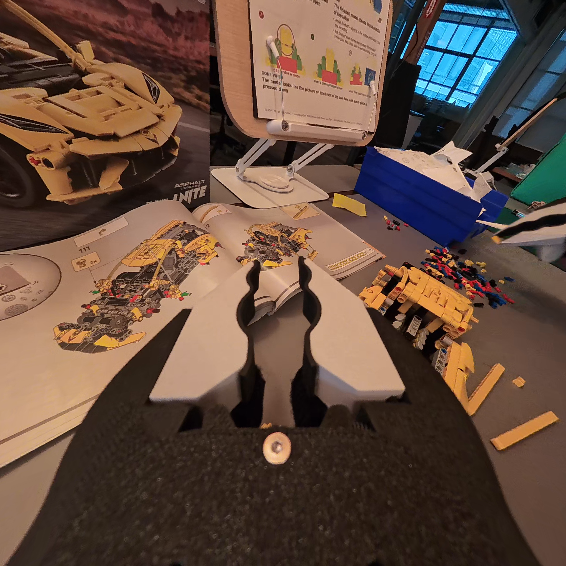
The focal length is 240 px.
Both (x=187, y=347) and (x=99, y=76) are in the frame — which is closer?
(x=187, y=347)

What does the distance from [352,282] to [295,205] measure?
21.2 centimetres

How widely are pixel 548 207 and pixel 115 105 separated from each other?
0.571 m

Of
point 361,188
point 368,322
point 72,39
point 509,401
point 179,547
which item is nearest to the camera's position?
point 179,547

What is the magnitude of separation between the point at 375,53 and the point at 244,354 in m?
0.564

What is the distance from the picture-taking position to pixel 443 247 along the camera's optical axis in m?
0.506

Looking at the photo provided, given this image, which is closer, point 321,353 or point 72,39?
point 321,353

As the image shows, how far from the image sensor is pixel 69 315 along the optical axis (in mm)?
199

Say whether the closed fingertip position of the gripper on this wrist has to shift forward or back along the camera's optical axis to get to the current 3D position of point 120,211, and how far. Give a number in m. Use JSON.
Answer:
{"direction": "forward", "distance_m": 0.133}

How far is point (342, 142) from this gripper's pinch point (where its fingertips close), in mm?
387

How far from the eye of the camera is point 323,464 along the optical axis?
0.047 metres

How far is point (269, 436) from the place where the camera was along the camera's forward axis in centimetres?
5.2

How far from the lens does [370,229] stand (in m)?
0.480

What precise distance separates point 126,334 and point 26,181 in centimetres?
16.7

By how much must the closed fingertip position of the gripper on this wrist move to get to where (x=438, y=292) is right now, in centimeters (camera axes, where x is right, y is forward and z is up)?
(16.2, 9.5, -2.5)

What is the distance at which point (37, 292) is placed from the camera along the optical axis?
20.7 cm

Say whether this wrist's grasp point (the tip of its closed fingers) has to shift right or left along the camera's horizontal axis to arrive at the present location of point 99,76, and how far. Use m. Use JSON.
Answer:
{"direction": "left", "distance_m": 0.164}

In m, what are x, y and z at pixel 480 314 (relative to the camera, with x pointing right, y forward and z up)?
(0.296, 0.357, -0.048)

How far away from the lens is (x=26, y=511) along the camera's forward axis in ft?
0.406

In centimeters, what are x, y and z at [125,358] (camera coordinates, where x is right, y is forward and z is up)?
(-12.3, 18.5, -5.9)

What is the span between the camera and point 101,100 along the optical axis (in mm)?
221

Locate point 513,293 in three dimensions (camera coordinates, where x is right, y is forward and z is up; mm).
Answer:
(420, 432, -19)

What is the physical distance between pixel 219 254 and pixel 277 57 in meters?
0.254

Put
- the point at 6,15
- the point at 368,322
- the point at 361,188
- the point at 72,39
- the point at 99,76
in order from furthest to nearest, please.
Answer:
the point at 361,188 → the point at 99,76 → the point at 72,39 → the point at 6,15 → the point at 368,322

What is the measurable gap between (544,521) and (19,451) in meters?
0.362

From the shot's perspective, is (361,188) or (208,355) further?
(361,188)

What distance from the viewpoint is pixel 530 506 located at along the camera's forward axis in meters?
0.185
